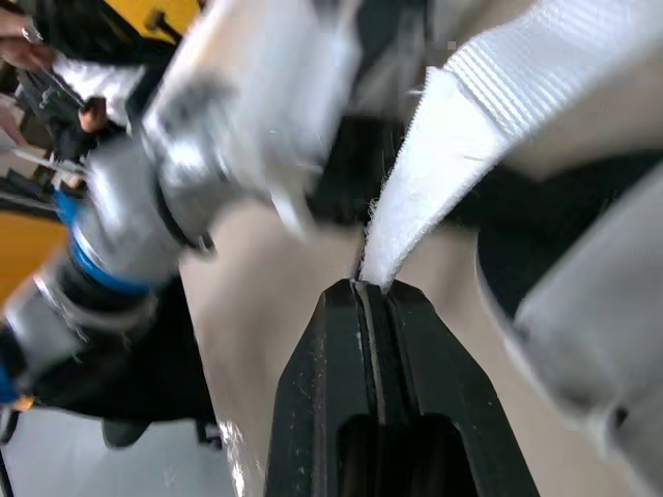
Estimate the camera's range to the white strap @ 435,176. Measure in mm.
about 76 mm

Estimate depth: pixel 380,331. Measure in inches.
about 2.7 in

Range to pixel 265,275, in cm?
about 30.1 cm

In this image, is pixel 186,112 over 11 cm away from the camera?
yes

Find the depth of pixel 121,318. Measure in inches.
about 10.2 in

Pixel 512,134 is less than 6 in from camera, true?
yes

